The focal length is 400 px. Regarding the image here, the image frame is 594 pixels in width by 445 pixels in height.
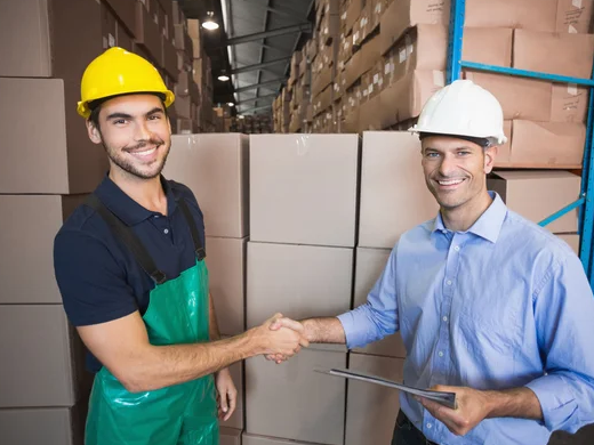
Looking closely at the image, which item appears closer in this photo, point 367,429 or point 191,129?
point 367,429

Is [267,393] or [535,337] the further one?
[267,393]

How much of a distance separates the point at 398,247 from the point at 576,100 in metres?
2.01

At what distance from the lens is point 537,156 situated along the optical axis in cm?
254

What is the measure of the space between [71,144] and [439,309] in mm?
1751

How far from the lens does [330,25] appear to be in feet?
15.4

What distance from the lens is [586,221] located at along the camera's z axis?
2730mm

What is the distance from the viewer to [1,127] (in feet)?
5.79

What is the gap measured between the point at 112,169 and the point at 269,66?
1175 cm

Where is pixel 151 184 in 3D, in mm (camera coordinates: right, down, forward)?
(-531, -140, 1442)

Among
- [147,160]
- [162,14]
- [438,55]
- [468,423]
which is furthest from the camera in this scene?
[162,14]

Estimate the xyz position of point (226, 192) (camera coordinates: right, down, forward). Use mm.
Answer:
(-358, -155, 2020)

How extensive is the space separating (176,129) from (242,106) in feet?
54.5

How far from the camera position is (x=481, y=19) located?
94.2 inches

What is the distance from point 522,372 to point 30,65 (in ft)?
7.37

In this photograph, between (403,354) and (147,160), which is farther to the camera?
(403,354)

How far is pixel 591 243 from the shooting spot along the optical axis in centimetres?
281

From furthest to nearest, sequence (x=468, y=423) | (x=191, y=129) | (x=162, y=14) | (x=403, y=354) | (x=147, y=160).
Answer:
(x=191, y=129), (x=162, y=14), (x=403, y=354), (x=147, y=160), (x=468, y=423)

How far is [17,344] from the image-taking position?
1.92 m

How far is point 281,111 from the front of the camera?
11.2 metres

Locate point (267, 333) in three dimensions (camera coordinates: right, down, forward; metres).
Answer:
(-0.11, 0.42, 1.49)

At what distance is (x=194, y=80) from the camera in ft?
21.4

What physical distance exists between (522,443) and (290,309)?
114 cm
